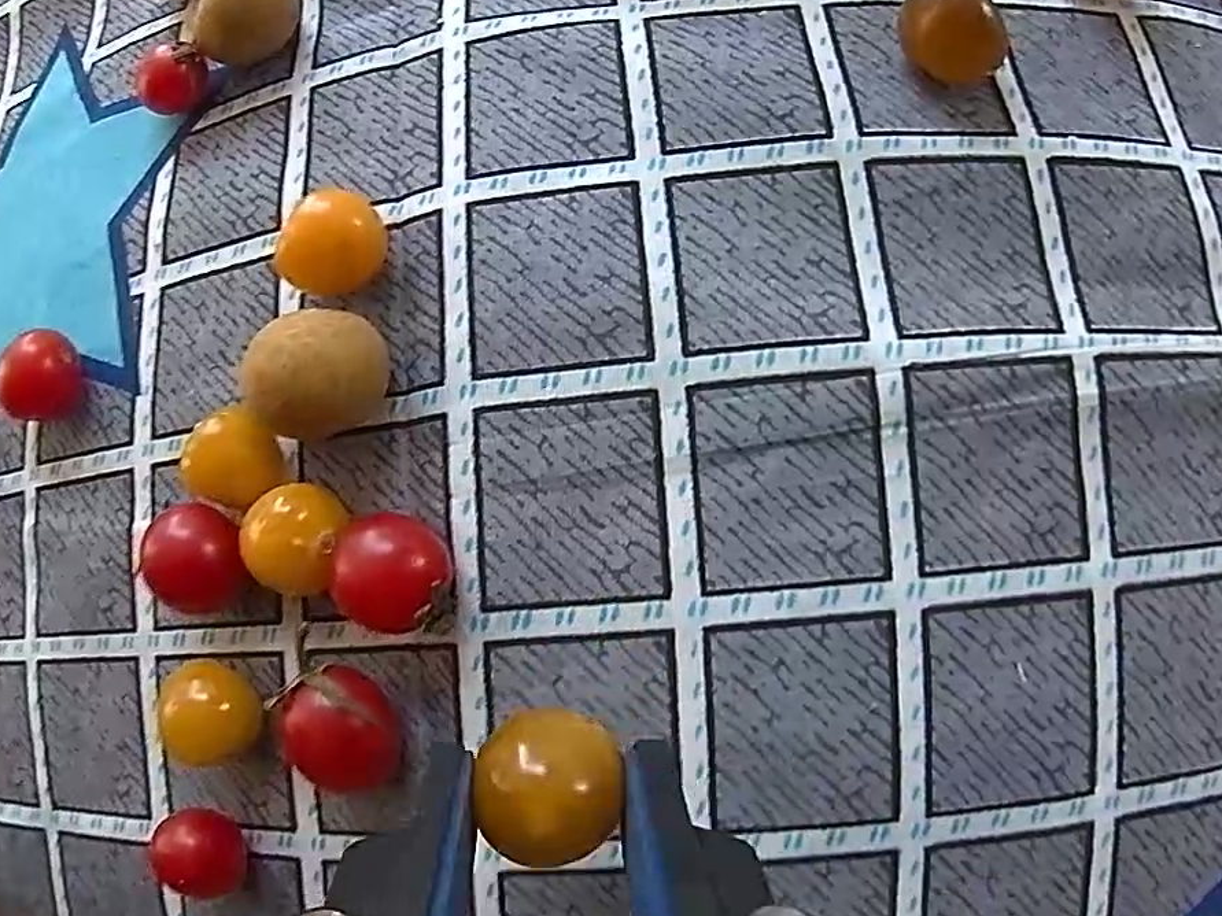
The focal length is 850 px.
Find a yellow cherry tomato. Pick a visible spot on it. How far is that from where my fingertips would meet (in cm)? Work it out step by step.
Where the fingertips would meet: pixel (550, 790), depth ~ 12.9 cm
Yellow cherry tomato: pixel (549, 787), depth ~ 11.1 cm
Ahead = object depth - fingertip depth = 11.1 - 12.9 = -1.8 cm
Right of the fingertips ~ 0.0 cm
Down from the fingertips ~ -0.6 cm
Total distance = sqrt(ahead**2 + right**2 + down**2) = sqrt((-1.8)**2 + 0.0**2 + (-0.6)**2) = 1.9 cm
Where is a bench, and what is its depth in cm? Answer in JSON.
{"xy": [1112, 583], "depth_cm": 12.9}
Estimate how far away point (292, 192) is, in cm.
17.0
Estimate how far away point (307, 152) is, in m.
0.171
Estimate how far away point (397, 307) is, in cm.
16.4
